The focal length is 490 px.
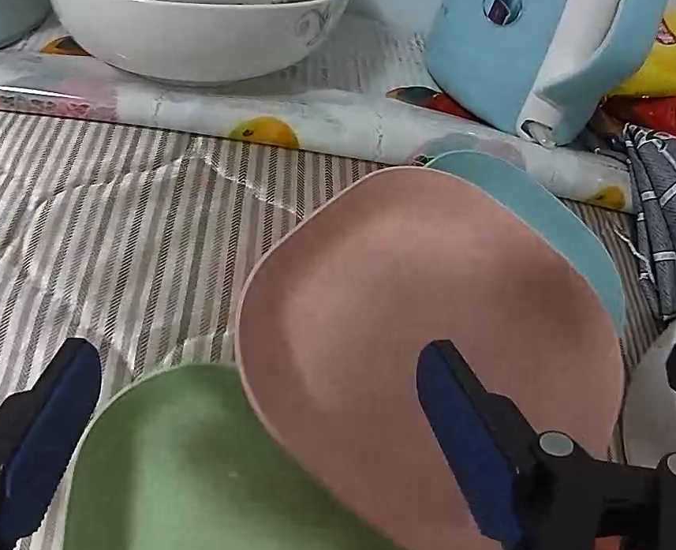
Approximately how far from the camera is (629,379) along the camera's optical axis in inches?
9.82

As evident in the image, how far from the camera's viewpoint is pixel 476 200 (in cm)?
19.7

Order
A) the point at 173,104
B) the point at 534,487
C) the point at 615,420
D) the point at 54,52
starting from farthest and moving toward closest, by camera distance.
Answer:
the point at 54,52
the point at 173,104
the point at 615,420
the point at 534,487

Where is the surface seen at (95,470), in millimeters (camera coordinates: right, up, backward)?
(-78, -68, -139)

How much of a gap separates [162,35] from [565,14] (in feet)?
0.768

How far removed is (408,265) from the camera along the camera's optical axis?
19.1 centimetres

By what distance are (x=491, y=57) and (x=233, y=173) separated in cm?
18.6

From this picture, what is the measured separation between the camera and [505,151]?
0.278 m

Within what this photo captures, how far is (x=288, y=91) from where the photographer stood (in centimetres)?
27.4

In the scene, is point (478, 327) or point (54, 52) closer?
point (478, 327)

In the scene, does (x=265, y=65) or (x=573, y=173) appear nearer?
(x=265, y=65)

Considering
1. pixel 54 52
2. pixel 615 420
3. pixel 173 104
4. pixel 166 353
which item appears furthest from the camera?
pixel 54 52

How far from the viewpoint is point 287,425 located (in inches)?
5.19

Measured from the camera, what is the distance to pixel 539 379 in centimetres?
18.0

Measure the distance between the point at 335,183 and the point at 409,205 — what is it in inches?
3.05

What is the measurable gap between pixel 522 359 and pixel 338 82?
0.222m

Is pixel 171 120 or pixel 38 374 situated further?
pixel 171 120

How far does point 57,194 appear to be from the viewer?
0.686ft

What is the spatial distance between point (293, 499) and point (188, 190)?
0.507ft

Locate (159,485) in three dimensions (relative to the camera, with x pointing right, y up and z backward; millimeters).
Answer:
(-61, -78, -156)

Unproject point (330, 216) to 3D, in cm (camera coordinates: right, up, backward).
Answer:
(-0.2, 2.1, -17.5)

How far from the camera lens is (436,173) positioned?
196mm

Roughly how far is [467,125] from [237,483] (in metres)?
0.235
